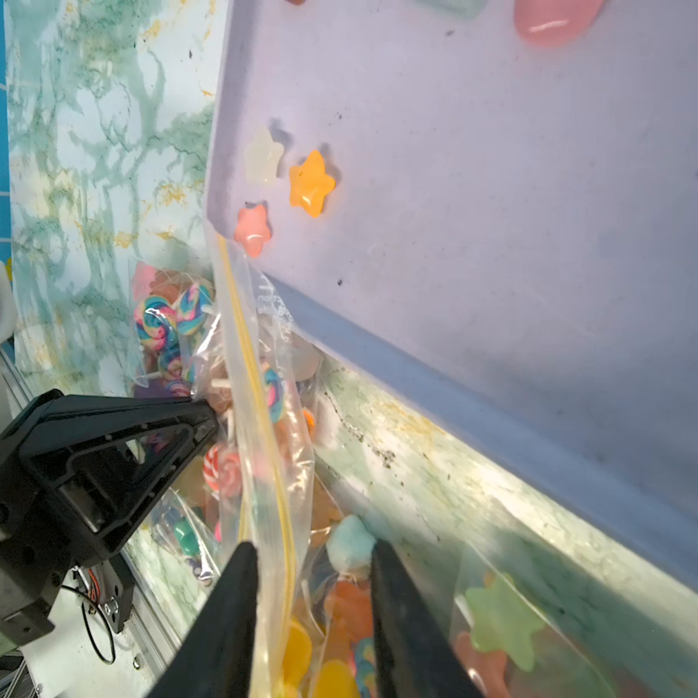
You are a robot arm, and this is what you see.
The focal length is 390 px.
Prompt: In which lateral direction, left or right, does the lilac tray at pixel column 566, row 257 sit relative to the gripper? Answer in a sentence.
Response: The lilac tray lies to the gripper's right.

Prompt: wrist camera vertical offset from the gripper's centerline to the lilac tray
Answer in millimeters. Answer in a sentence.
Response: In the tool frame, the up-or-down offset from the tool line to the lilac tray is 60 millimetres up.

Prompt: would 20 millimetres of forward travel leave the gripper short of the lilac tray
Return a boolean.
Response: true

